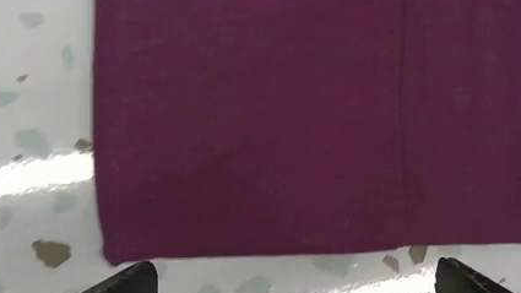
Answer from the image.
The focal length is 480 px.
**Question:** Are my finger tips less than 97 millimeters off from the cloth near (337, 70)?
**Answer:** No.

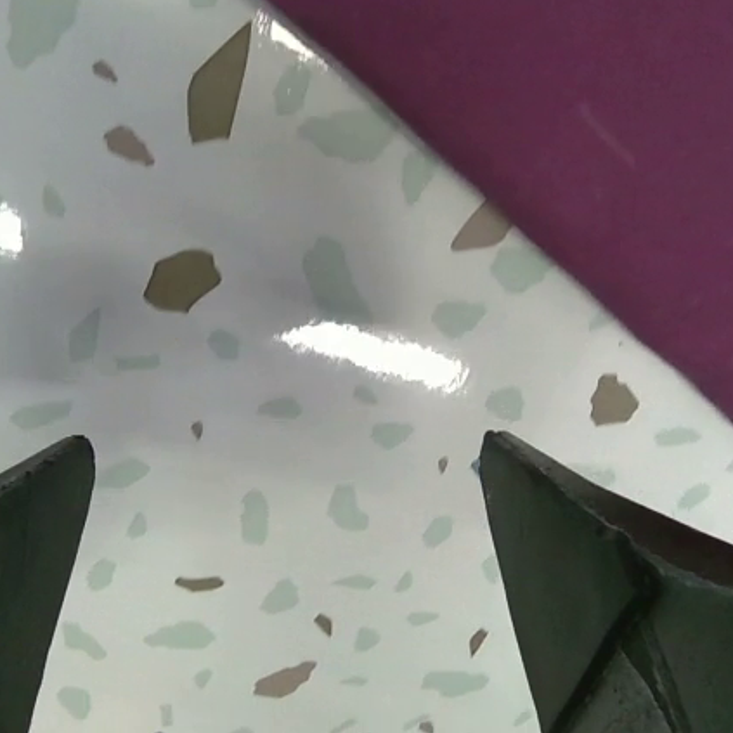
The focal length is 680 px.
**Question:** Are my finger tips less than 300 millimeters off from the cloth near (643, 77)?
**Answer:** Yes.

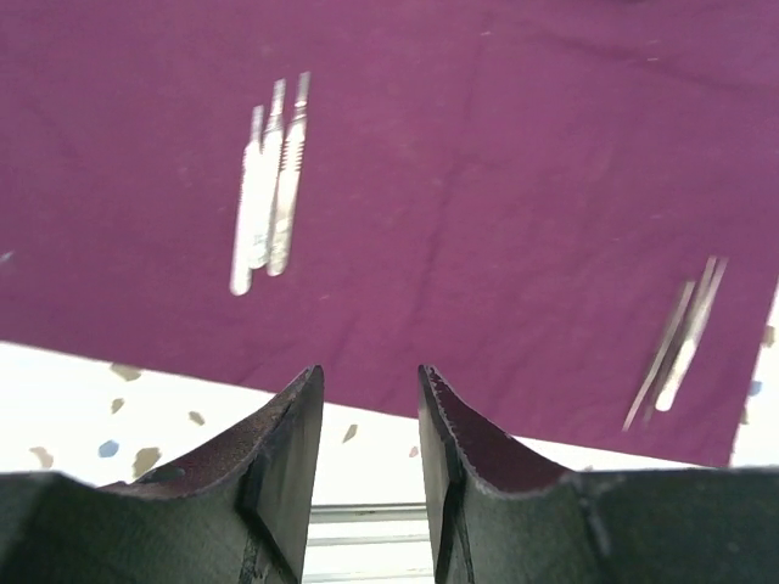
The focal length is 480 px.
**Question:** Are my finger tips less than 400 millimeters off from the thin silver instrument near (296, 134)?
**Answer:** Yes.

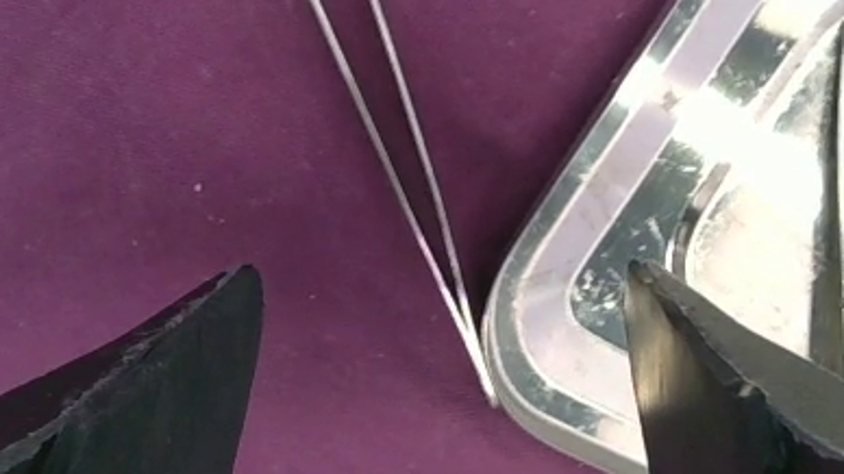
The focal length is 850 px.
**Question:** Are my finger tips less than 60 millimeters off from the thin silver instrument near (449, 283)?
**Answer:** Yes.

